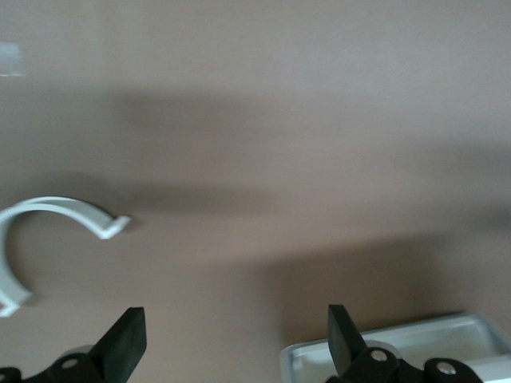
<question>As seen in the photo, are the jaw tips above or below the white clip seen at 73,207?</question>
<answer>Below</answer>
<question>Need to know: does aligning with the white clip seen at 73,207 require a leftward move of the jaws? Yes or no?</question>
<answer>Yes</answer>
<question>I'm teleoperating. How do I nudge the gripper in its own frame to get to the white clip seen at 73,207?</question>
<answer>Left: 19.6 centimeters, up: 3.2 centimeters, forward: 18.2 centimeters</answer>
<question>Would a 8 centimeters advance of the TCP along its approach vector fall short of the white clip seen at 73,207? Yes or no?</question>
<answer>Yes</answer>
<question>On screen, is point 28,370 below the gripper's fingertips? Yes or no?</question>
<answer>Yes</answer>
